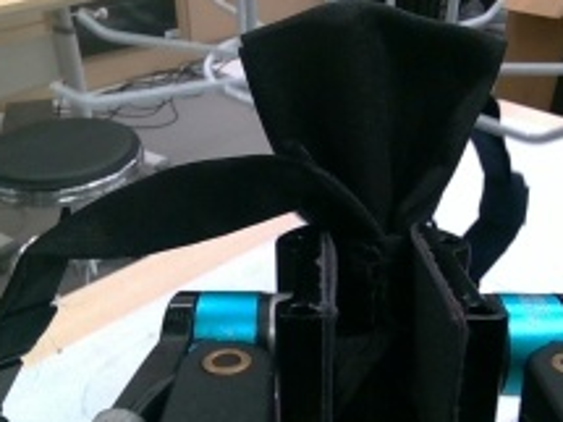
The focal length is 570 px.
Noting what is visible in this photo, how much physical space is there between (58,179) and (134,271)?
0.666 meters

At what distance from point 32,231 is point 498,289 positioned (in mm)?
1479

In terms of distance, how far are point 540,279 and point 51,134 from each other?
1.053 metres

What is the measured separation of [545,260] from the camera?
456mm

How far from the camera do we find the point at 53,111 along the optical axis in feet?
7.336

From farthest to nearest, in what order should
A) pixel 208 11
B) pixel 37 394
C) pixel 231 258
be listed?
pixel 208 11 > pixel 231 258 > pixel 37 394

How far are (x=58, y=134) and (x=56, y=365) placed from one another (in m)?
0.939

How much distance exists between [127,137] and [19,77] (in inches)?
31.58

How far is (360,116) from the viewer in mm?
85

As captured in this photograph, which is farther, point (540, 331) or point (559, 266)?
point (559, 266)

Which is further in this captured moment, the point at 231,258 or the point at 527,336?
the point at 231,258

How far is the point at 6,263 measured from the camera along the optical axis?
4.857ft

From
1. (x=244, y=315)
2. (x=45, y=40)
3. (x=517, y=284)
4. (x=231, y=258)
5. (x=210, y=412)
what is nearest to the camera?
(x=210, y=412)

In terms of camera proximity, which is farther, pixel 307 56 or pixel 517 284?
pixel 517 284

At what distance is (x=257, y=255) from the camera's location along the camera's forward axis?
46.7cm

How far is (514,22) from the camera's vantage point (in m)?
2.155

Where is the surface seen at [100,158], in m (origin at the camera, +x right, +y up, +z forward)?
(-0.347, 0.099, 1.126)

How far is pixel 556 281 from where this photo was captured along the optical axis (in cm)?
43.4

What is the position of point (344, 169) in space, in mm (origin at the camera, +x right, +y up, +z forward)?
(10, 6, 86)

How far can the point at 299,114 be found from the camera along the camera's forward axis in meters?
0.087

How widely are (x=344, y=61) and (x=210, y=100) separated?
253.9 cm

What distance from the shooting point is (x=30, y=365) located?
1.201 feet

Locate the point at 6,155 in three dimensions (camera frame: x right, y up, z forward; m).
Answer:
(-0.528, 0.104, 1.131)
